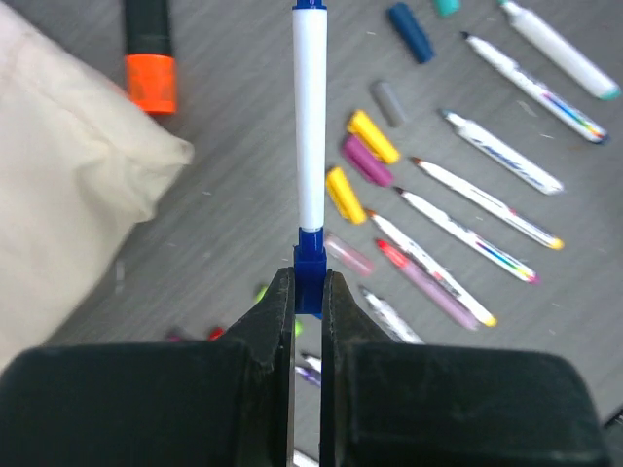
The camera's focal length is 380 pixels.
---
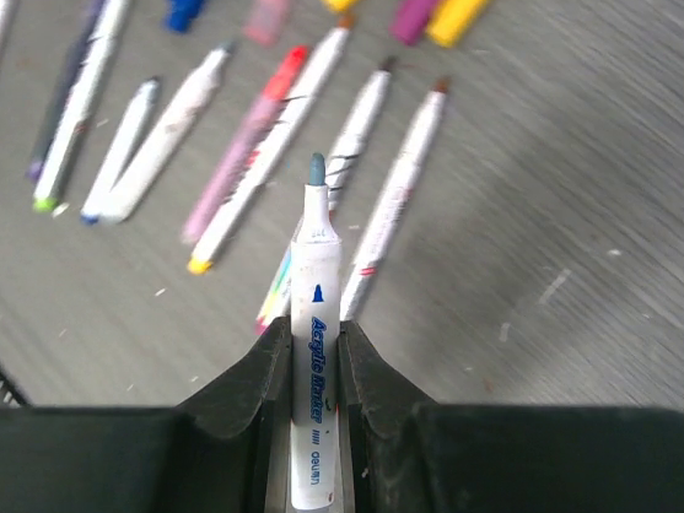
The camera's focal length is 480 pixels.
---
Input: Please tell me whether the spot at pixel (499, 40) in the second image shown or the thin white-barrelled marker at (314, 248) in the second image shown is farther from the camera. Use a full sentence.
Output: That's the spot at pixel (499, 40) in the second image shown.
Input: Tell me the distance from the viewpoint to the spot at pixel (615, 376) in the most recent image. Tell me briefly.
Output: Maybe 19.0 cm.
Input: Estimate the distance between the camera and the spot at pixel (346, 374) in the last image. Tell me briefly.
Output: I'd estimate 9.7 cm.
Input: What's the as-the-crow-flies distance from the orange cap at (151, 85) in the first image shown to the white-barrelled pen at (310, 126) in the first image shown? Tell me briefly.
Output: 15.6 cm
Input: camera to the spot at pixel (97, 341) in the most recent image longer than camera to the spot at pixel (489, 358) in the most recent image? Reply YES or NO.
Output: YES.
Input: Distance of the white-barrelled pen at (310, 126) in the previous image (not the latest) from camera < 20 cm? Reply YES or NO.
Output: YES.
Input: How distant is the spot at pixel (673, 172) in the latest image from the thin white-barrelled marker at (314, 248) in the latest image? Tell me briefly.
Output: It comes to 14.4 cm.
